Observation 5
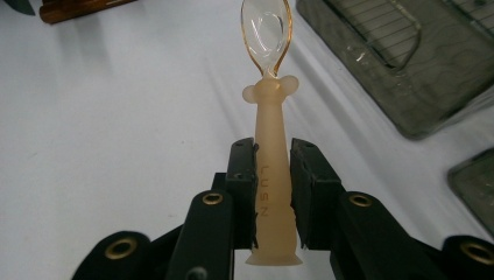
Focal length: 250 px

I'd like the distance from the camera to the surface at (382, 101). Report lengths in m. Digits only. 0.162
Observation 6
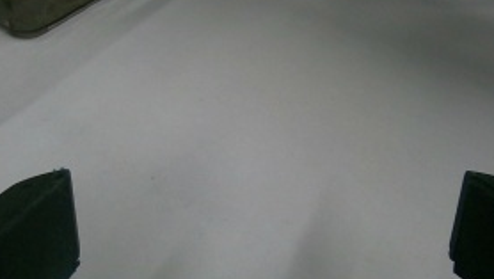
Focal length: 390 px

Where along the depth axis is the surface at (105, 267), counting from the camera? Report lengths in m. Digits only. 0.125
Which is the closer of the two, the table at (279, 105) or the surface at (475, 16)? table at (279, 105)
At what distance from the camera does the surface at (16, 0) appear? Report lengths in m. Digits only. 0.177
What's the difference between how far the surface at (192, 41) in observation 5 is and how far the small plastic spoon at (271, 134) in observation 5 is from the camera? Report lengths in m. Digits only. 0.121
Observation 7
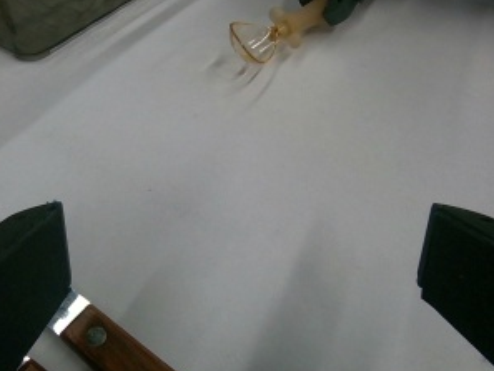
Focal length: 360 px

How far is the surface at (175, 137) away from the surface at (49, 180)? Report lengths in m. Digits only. 0.059
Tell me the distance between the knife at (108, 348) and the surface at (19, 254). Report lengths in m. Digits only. 0.052
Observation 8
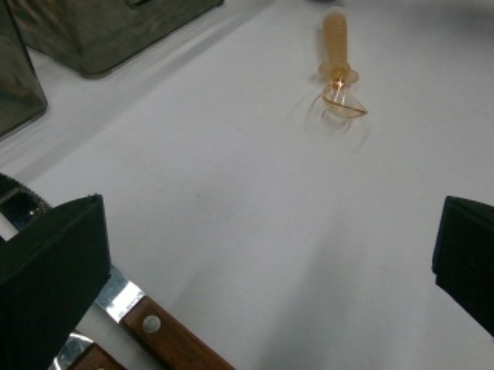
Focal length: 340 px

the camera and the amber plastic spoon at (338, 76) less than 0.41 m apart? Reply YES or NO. YES
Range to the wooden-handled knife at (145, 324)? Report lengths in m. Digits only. 0.114
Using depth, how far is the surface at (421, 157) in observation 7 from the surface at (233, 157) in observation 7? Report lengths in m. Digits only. 0.100
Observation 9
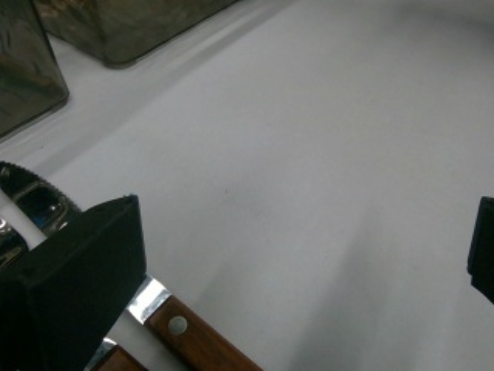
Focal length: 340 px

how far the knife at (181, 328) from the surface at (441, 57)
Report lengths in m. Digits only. 0.266
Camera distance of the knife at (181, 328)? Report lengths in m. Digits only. 0.112
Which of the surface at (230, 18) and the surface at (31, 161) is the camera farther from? surface at (230, 18)
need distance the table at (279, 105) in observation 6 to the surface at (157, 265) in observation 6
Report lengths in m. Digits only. 0.101
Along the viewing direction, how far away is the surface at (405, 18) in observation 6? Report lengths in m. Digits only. 0.283
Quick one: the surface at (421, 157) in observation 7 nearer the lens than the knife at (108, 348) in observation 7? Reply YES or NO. NO
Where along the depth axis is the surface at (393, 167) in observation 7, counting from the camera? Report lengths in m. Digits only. 0.187
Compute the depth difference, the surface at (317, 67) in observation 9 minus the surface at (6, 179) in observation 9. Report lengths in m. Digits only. 0.075
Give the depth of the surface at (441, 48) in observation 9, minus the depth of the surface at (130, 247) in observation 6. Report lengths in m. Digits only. 0.127
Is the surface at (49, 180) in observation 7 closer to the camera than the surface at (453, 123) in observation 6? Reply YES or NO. YES
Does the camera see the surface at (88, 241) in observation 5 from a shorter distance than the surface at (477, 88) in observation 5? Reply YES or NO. NO
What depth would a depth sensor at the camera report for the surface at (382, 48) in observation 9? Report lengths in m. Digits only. 0.247
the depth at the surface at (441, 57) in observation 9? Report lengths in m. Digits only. 0.249
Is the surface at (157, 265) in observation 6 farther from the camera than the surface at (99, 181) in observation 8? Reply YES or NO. NO
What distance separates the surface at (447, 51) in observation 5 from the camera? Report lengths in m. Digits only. 0.111
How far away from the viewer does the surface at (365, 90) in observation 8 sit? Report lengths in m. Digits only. 0.231
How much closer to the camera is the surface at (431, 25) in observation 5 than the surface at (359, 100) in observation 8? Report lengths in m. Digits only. 0.111
